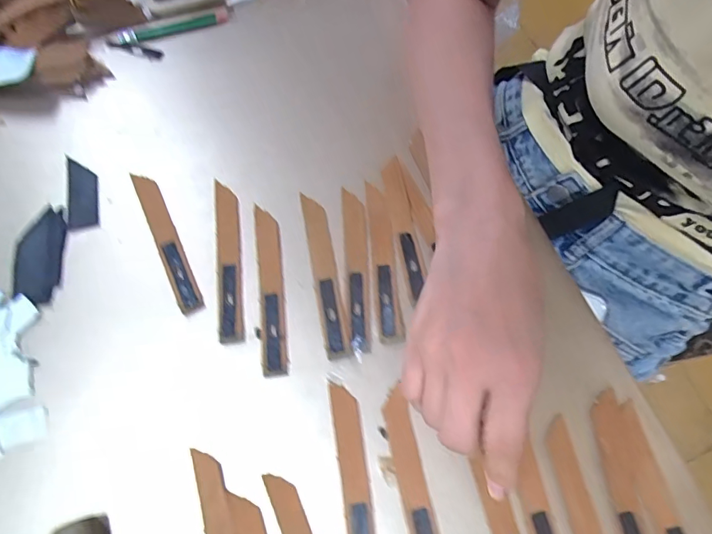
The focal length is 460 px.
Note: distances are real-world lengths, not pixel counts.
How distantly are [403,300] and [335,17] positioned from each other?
344 mm

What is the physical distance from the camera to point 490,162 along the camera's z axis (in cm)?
25.5

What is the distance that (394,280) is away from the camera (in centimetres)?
32.2

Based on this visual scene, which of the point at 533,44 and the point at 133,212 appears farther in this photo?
the point at 533,44

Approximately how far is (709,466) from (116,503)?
3.696 feet

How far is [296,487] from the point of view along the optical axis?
27.1 centimetres

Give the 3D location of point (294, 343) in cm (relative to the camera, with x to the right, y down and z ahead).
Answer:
(-4.2, 5.1, 30.5)

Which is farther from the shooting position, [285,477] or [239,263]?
[239,263]

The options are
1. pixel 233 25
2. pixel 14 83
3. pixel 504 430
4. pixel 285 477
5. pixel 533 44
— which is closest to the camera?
pixel 504 430

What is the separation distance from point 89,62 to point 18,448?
0.314m

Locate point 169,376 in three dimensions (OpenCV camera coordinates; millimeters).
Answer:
(-122, 71, 297)

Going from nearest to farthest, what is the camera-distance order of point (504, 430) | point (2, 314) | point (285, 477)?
point (504, 430)
point (285, 477)
point (2, 314)

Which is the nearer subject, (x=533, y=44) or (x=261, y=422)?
(x=261, y=422)

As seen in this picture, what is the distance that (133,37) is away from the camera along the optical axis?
42.1 centimetres

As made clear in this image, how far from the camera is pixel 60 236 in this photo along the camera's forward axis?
0.341 m

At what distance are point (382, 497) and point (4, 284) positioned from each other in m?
0.292

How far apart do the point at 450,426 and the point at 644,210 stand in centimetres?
25.1

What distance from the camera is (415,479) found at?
0.897 feet

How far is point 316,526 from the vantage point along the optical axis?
0.262 m

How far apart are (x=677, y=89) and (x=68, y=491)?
396mm

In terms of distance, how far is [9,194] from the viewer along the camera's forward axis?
355mm

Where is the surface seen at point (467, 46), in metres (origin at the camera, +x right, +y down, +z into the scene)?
(0.074, -0.148, 0.305)

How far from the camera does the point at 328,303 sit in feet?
1.045
